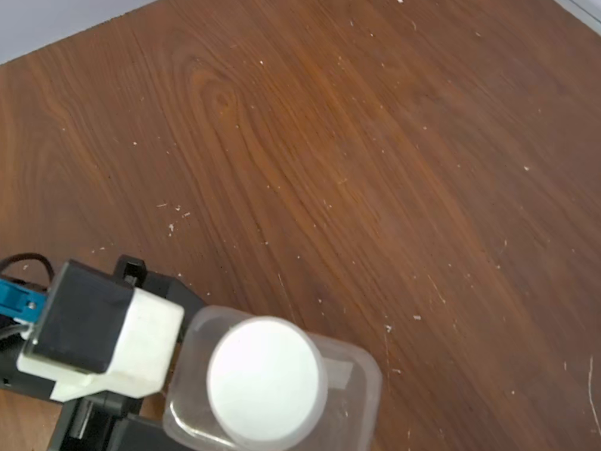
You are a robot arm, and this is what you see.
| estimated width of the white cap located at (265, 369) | 4 centimetres |
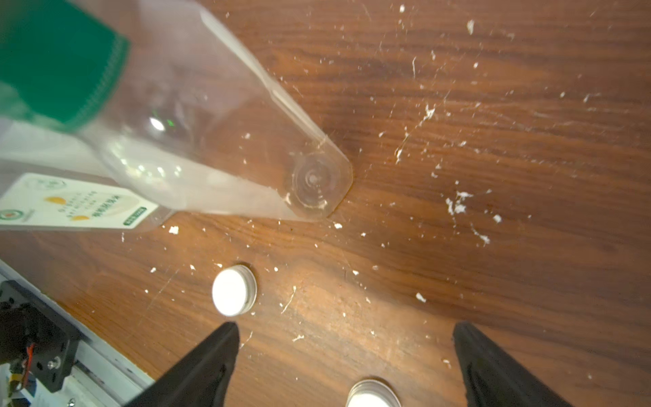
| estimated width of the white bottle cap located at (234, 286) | 4 centimetres |
